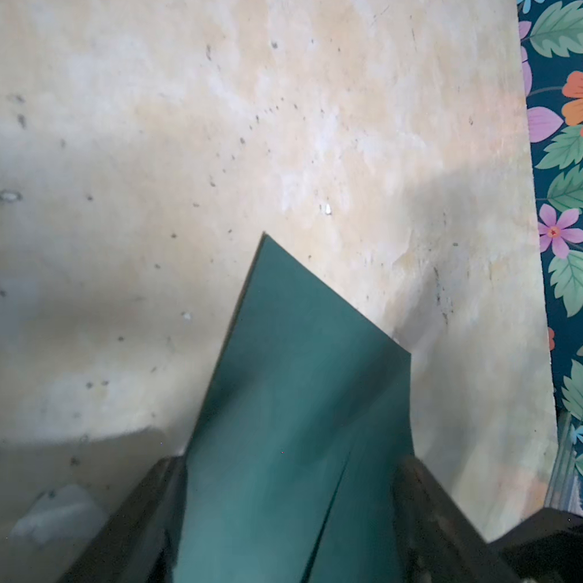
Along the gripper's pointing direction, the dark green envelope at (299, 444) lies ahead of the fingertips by 2.3 centimetres.
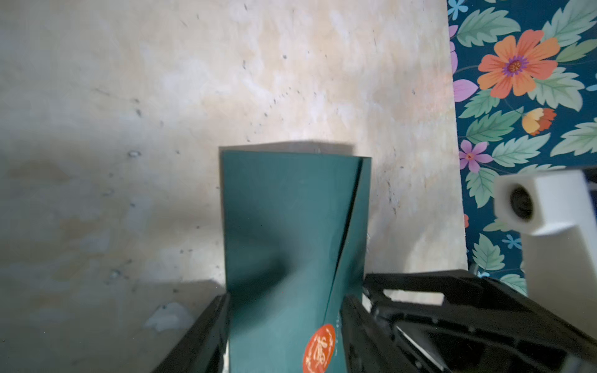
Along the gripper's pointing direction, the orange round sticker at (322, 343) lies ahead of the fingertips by 0.8 centimetres.
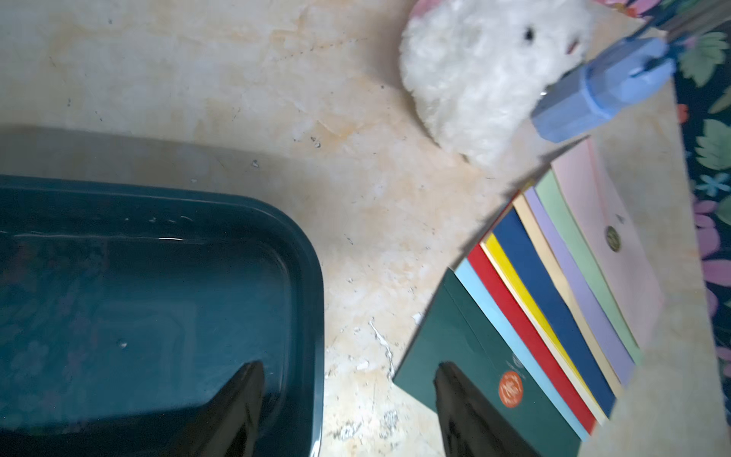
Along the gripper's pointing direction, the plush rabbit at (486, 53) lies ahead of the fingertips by 14.0 centimetres.
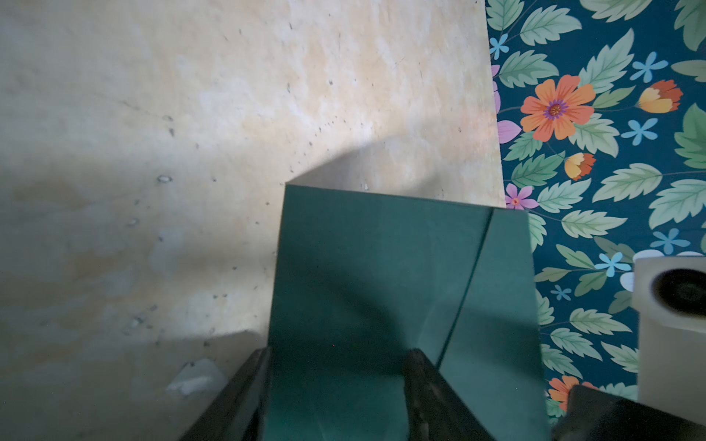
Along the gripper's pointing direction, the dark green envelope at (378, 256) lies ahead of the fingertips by 1.9 centimetres.
